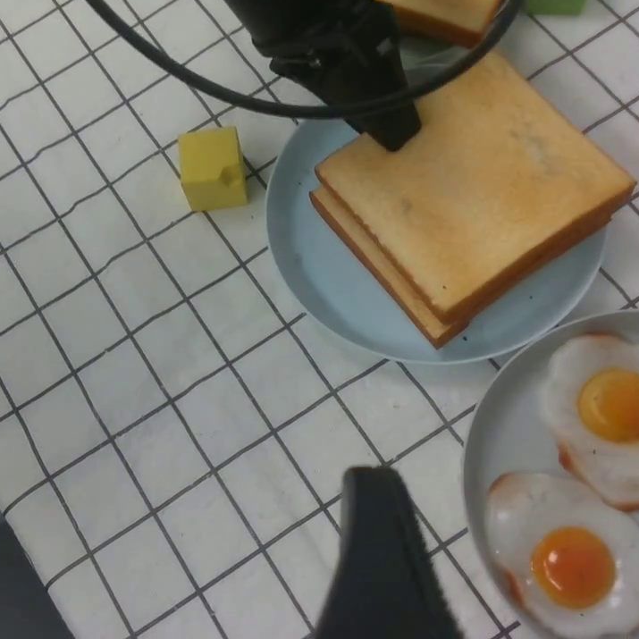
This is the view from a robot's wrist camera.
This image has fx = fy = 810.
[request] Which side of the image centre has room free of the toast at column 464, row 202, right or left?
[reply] Left.
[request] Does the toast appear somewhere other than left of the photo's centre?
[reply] Yes.
